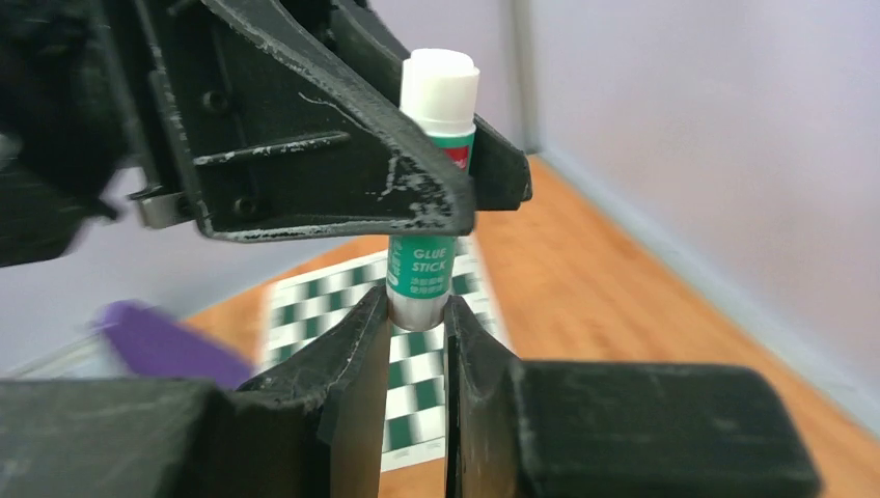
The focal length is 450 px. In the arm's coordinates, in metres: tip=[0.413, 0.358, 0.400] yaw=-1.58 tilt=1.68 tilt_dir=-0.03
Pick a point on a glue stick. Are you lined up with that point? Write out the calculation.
Glue stick: pixel (441, 73)
Spot straight below the gripper: (417, 300)
Error right in the picture ≈ 0.023 m
Error up in the picture ≈ 0.000 m
Picture right, in the arm's axes = (cos(yaw), sin(yaw)) = (cos(-1.58), sin(-1.58)) = (-0.009, -1.000)
Picture up, in the arm's axes = (-sin(yaw), cos(yaw)) = (1.000, -0.009)
Move = error right × picture right + error up × picture up = 0.023 × (-0.009, -1.000) + 0.000 × (1.000, -0.009) = (0.000, -0.023) m
New position = tip + move = (0.413, 0.358) + (0.000, -0.023) = (0.413, 0.335) m
Length of the move = √(0.000² + (-0.023)²) = 0.023 m
Lined up (within 0.02 m)? 0.023 ≥ 0.02, so no
